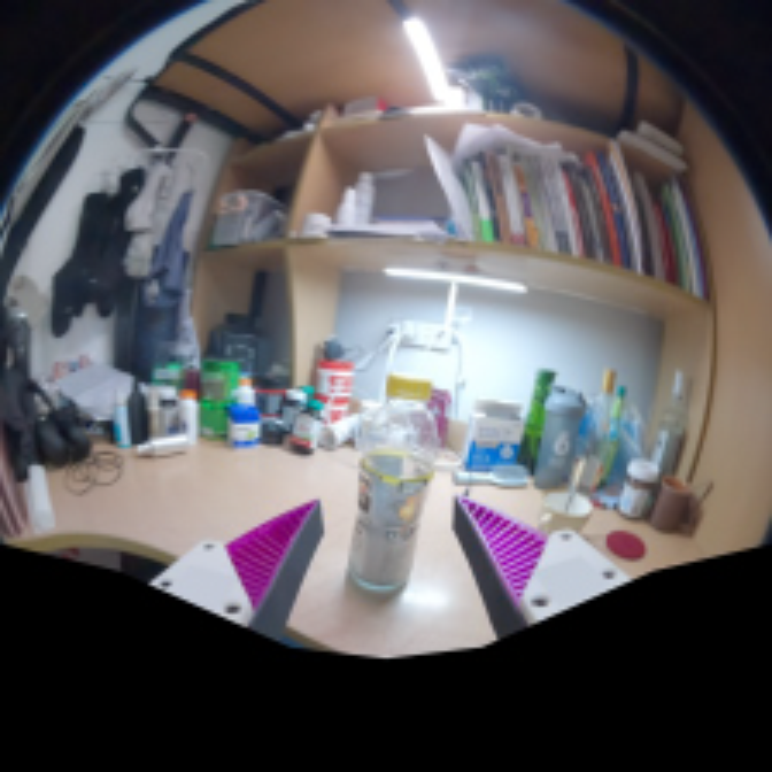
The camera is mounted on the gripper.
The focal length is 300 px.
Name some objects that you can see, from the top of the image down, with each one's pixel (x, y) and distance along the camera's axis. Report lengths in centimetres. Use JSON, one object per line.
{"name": "book", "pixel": [532, 177], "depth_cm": 48.0}
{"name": "book", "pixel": [556, 201], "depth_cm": 47.2}
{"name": "book", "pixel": [515, 205], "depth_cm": 49.0}
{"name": "book", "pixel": [594, 208], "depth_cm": 44.1}
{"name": "book", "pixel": [484, 215], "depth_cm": 53.6}
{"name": "book", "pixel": [580, 225], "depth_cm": 46.1}
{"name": "gray water bottle", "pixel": [563, 411], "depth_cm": 54.1}
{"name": "green glass bottle", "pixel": [532, 435], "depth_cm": 64.5}
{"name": "clear plastic bottle", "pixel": [398, 442], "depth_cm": 24.8}

